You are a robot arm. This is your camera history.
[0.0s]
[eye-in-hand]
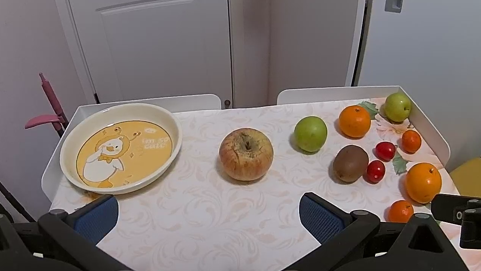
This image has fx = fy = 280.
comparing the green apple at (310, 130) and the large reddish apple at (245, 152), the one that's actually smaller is the green apple.
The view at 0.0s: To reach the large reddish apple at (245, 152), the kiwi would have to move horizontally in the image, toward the left.
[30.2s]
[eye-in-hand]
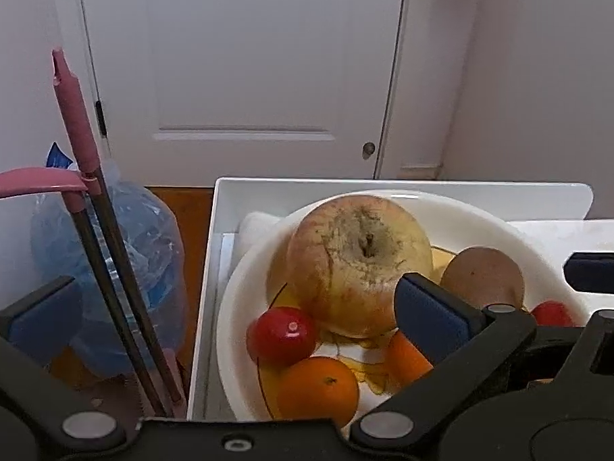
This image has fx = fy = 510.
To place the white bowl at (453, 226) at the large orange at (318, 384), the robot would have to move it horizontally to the left in the image.
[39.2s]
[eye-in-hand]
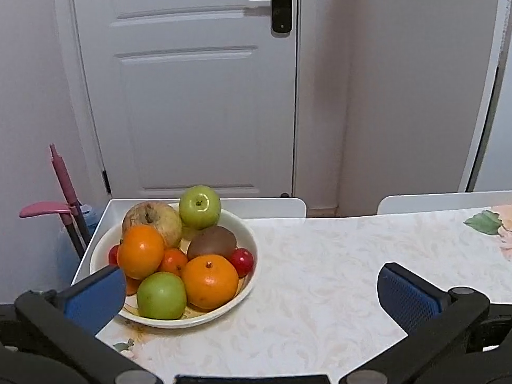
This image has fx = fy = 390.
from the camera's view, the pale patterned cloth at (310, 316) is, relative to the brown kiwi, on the right.
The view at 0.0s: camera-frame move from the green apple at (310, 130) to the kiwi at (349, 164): 47mm right, 47mm down and 42mm back
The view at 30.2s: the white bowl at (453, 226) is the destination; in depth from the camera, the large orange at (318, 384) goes farther
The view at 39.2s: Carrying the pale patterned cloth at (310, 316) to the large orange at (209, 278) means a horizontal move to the left in the frame.
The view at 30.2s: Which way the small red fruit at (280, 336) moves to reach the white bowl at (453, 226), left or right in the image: right.
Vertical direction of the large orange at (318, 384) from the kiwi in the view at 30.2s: down
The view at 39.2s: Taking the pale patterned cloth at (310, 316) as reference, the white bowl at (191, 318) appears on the left side in the photo.
